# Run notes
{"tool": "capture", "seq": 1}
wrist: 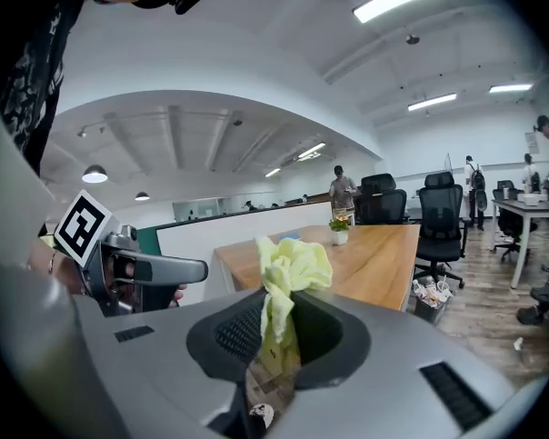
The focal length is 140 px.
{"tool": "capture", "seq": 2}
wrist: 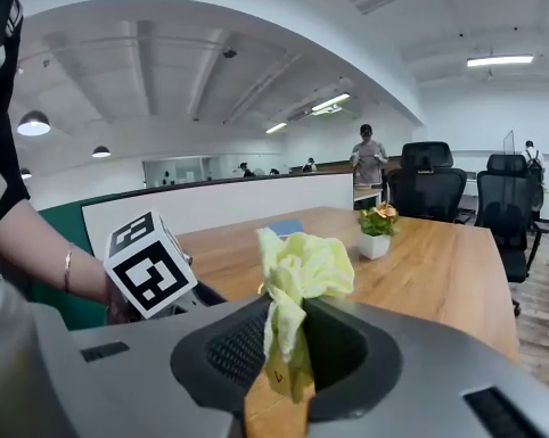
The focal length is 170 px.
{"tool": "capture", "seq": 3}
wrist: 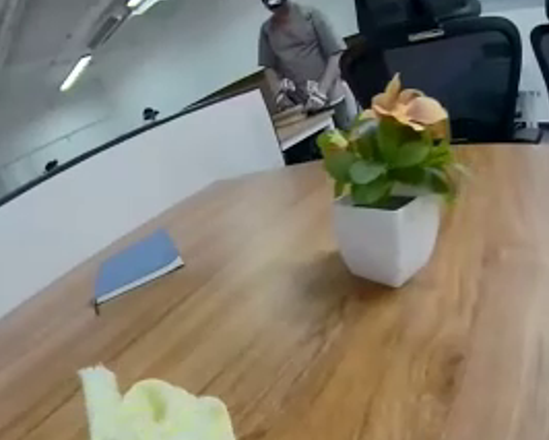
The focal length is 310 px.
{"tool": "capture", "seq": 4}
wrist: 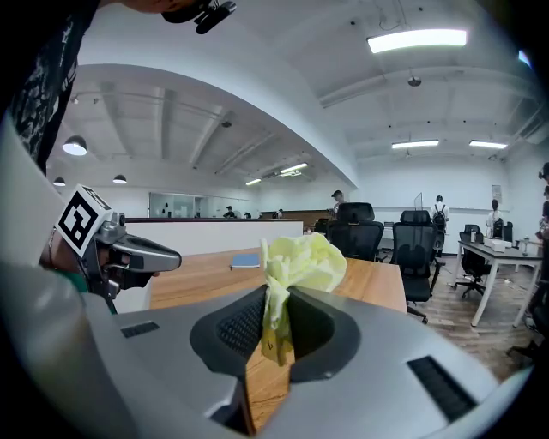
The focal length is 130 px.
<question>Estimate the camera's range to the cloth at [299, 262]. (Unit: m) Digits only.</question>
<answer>0.11</answer>
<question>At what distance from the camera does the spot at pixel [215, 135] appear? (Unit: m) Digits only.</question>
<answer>3.40</answer>
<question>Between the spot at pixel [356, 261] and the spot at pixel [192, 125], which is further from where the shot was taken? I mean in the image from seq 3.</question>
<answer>spot at pixel [192, 125]</answer>
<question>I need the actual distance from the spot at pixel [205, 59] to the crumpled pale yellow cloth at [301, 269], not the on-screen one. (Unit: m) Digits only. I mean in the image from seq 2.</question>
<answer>4.45</answer>
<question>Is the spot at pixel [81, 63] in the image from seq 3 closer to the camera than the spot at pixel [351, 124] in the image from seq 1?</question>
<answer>no</answer>
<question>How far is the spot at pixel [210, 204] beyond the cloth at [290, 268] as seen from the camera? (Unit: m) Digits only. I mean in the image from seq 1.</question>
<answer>5.63</answer>
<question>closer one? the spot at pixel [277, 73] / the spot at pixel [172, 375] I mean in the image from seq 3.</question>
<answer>spot at pixel [172, 375]</answer>
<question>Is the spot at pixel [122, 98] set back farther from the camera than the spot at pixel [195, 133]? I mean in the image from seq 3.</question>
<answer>yes</answer>
